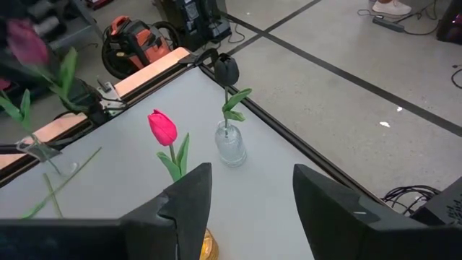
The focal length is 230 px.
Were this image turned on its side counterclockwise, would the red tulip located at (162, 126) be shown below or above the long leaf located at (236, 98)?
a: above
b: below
b
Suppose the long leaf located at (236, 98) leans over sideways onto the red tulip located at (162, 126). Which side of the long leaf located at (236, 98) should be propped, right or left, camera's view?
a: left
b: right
a
